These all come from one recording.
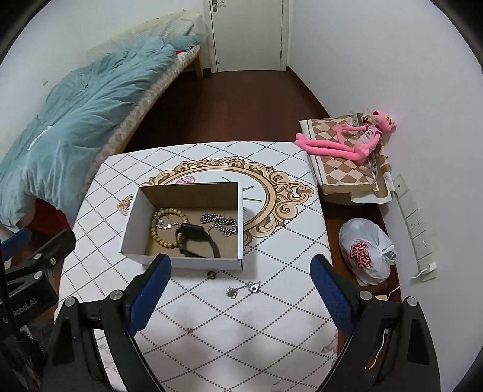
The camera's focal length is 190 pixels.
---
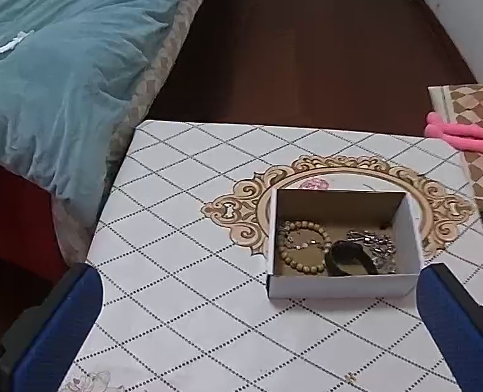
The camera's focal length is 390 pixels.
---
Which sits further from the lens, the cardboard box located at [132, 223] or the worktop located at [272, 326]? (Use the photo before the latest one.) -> The cardboard box
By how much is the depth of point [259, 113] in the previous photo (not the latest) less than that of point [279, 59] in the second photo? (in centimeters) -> 23.3 centimetres
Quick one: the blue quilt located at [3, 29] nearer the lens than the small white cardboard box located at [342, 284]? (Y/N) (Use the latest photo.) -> N
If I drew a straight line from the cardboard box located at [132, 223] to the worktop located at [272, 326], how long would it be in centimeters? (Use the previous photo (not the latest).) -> 26.7 centimetres
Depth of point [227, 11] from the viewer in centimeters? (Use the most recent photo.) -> 179.4 centimetres
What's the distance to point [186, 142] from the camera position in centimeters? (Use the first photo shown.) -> 113.3 centimetres
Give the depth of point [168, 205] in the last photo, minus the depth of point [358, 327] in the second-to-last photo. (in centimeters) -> 50.5 centimetres
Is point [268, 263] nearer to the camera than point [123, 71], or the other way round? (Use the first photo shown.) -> Point [268, 263]
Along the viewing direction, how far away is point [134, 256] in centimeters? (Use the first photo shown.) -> 22.4 centimetres
